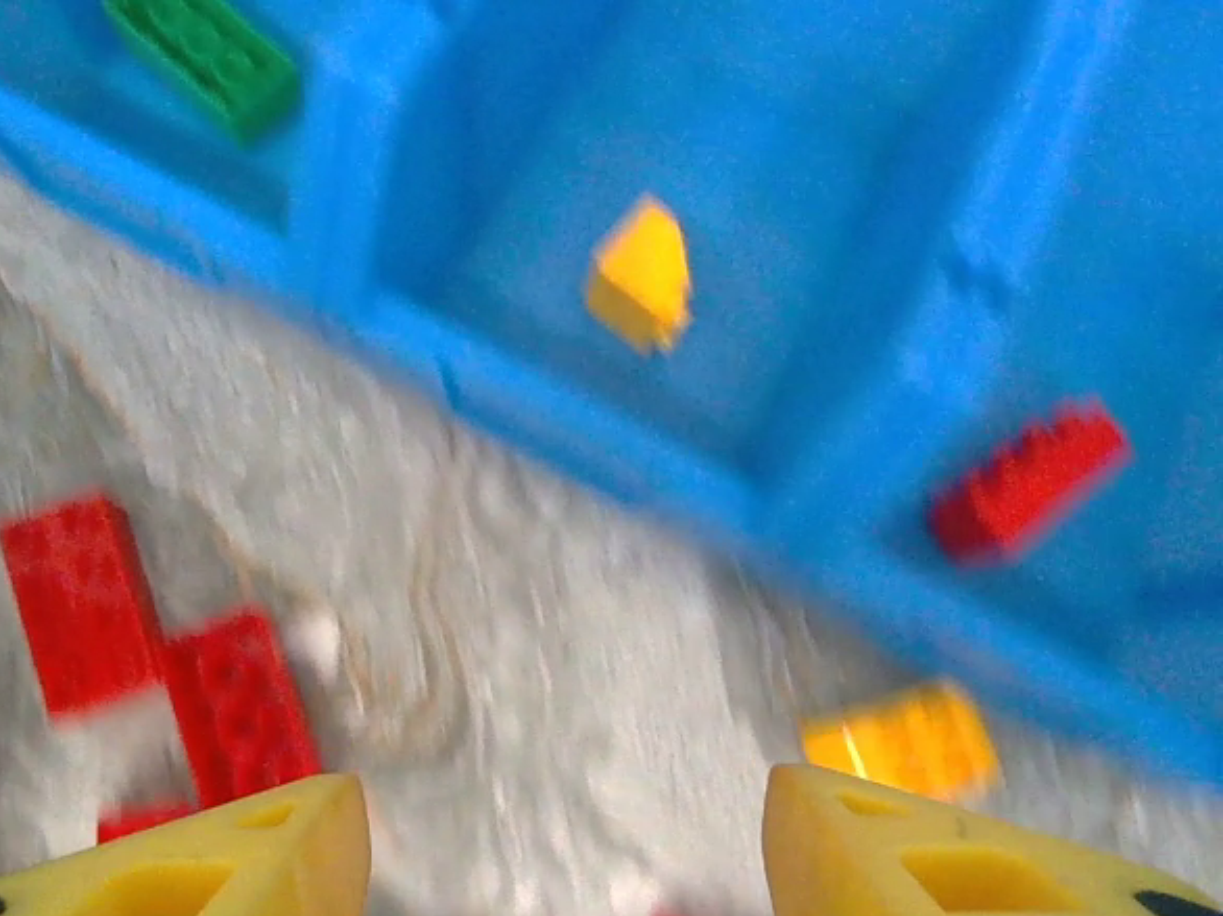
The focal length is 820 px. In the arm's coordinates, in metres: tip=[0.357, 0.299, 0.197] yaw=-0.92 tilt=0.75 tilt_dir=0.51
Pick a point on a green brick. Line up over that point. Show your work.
Green brick: at (201, 42)
Where the gripper would land: (497, 777)
Gap right in the image ≈ -0.108 m
Gap up in the image ≈ 0.252 m
Image right, in the arm's axes = (cos(yaw), sin(yaw)) = (cos(-0.92), sin(-0.92)) = (0.606, -0.796)
Image up, in the arm's axes = (-sin(yaw), cos(yaw)) = (0.796, 0.606)
Move = gap right · image right + gap up · image up = -0.108 · (0.606, -0.796) + 0.252 · (0.796, 0.606) = (0.135, 0.239) m
Target = tip + move = (0.357, 0.299) + (0.135, 0.239) = (0.492, 0.538) m
Distance to move = √(0.135² + 0.239²) = 0.274 m
Lined up before moving (within 0.02 m)? 0.274 ≥ 0.02, so no
